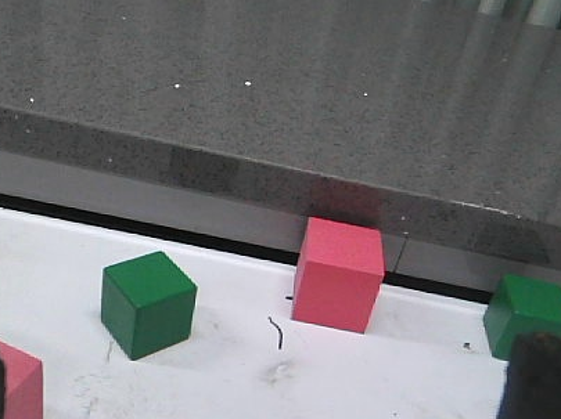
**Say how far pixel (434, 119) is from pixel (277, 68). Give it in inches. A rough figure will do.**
My estimate is 7 inches.

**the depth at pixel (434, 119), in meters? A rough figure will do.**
0.68 meters, roughly.

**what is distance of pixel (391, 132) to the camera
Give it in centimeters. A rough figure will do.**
I'd say 63 centimeters.

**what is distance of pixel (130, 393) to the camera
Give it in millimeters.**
The depth is 443 millimeters.

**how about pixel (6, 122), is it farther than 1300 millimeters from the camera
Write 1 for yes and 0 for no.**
0

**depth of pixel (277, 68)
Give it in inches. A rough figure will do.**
Depth: 28 inches.

